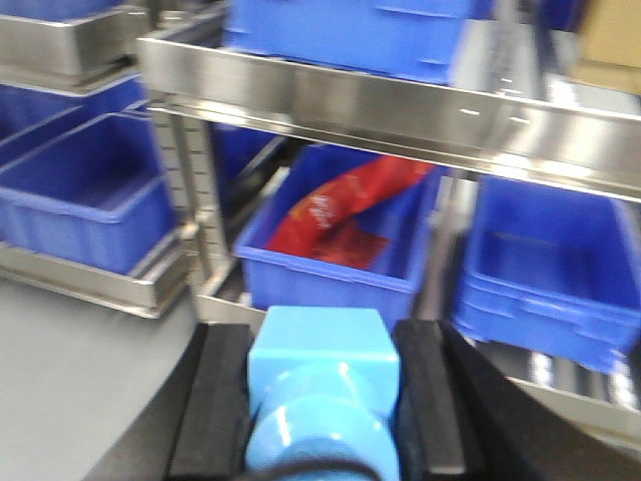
Q: Can you tell if the light blue block seen at (322, 375) is more than 15 cm away from the camera?
A: no
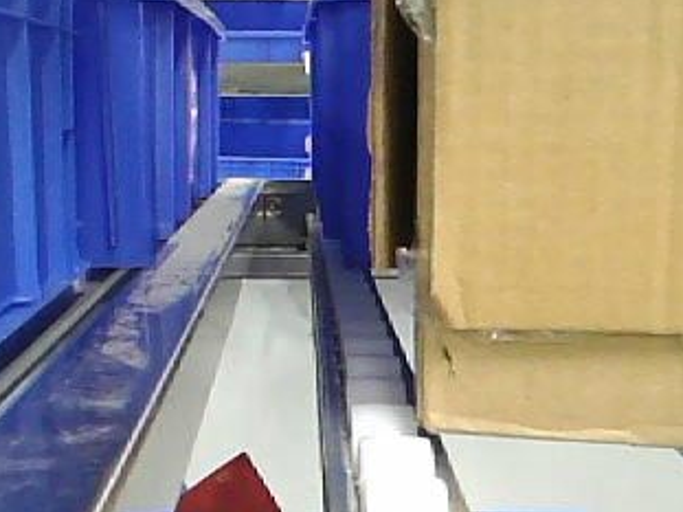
Q: Can you tell if the point at (521, 1) is more than 50 cm away from the camera?
A: no
